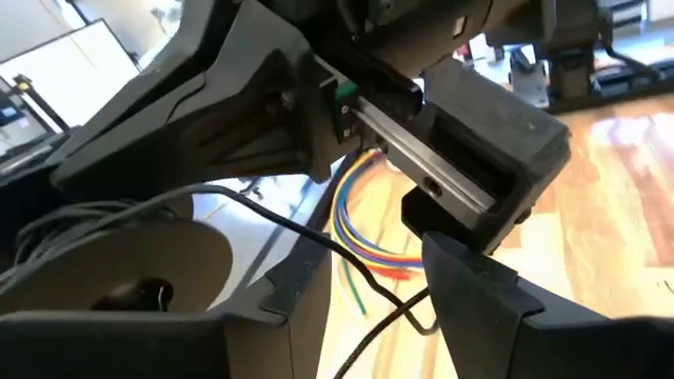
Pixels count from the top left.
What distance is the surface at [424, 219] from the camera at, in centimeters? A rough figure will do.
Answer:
11 cm
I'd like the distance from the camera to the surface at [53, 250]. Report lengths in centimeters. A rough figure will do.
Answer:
9 cm
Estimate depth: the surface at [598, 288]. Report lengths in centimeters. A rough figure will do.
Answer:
29 cm
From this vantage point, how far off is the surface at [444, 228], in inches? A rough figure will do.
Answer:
4 in
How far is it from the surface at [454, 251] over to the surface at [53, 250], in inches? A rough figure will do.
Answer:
4 in
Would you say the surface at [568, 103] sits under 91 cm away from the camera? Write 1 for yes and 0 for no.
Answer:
1
